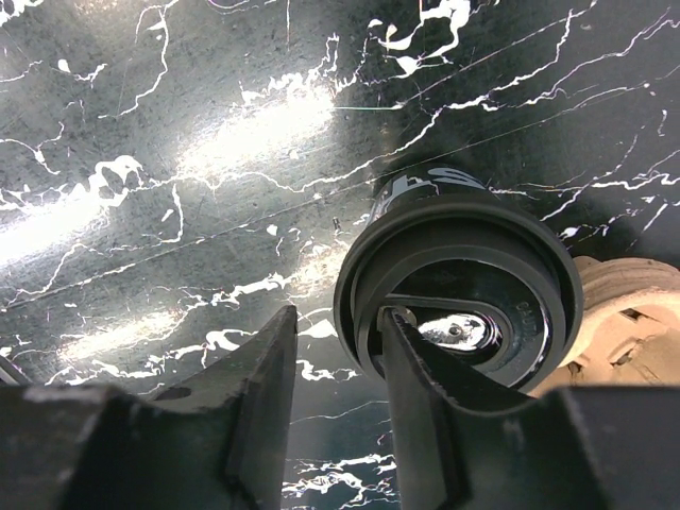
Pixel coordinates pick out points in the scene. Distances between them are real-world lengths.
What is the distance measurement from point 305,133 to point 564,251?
0.14 metres

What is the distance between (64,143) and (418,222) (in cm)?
21.4

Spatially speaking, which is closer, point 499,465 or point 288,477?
point 499,465

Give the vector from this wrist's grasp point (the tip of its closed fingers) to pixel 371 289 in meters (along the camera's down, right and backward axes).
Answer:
(-0.009, 0.011, 0.011)

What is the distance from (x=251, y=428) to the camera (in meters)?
0.08

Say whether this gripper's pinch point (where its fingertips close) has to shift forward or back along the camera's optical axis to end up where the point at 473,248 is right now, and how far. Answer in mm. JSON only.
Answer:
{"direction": "back", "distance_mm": 23}

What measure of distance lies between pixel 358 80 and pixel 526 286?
13.3cm

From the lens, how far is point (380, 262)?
140mm

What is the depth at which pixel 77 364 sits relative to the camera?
0.33 metres

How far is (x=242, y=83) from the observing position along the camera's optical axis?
0.21 meters

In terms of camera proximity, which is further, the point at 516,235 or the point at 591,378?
the point at 591,378

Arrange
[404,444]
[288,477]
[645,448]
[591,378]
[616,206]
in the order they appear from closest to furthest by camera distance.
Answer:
[645,448]
[404,444]
[616,206]
[591,378]
[288,477]

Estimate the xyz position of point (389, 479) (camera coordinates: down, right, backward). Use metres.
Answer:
(0.196, 0.040, -0.368)

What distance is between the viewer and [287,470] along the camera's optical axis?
1.222 ft

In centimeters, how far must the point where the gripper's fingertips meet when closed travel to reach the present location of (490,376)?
5.9

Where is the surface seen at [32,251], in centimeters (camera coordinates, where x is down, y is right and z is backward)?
(-0.5, -20.8, -27.4)

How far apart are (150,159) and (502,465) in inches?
9.50

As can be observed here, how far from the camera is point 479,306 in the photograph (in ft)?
0.44

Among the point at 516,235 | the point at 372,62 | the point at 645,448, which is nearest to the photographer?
the point at 645,448

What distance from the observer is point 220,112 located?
21.9cm

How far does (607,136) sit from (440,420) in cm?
20.8

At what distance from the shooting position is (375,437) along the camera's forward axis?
13.40 inches

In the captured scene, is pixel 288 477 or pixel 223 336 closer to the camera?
pixel 223 336

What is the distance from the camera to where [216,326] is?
0.29 metres

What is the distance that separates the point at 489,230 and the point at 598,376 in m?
0.18

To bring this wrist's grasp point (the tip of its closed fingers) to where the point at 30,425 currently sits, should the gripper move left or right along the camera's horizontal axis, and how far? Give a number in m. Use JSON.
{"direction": "left", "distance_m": 0.023}

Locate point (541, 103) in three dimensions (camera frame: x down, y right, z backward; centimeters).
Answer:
(-7.7, 9.8, -20.5)
